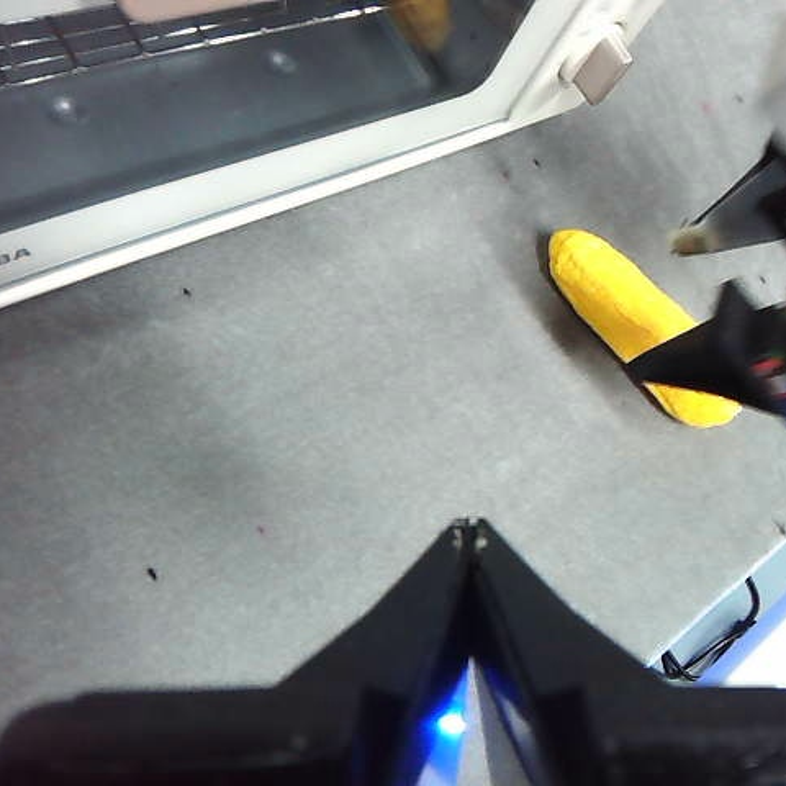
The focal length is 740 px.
To bring the fingertips to the blue light seen at 451,724, the gripper must move 0.1 inches left, 0.2 inches down and 1.0 inches back.
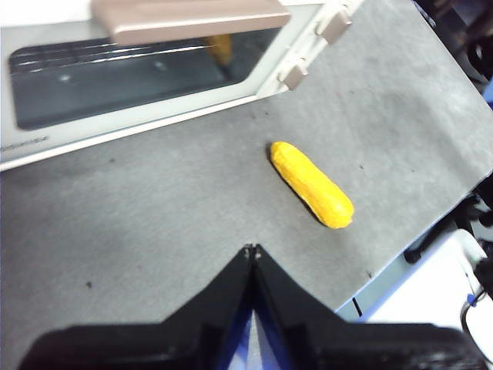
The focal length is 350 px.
To bring the fingertips to the cream-white toaster oven seen at 98,71, the gripper must move 5.9 inches left, 2.2 inches up and 9.9 inches forward.
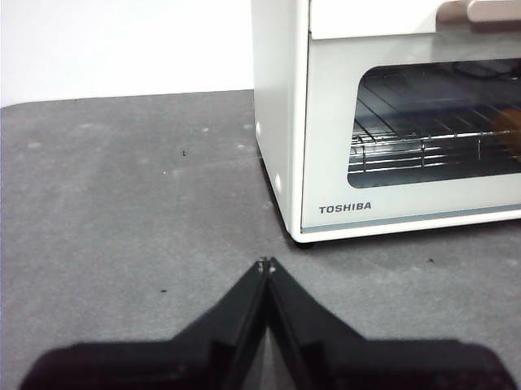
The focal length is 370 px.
To bring the fingertips to the cream-white toaster oven seen at 340,130, the gripper must move 1.9 inches right, 1.0 inches up and 5.6 inches forward.
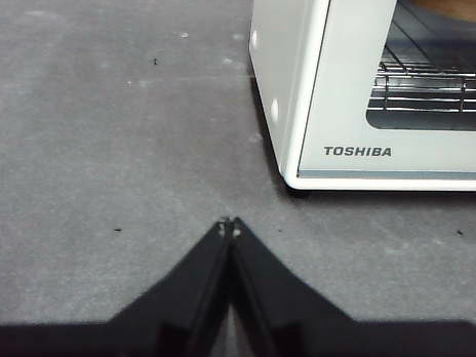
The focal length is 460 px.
To bring the fingertips to the cream-white toaster oven seen at 370,25, the gripper must move 2.7 inches right, 1.7 inches up and 5.2 inches forward.
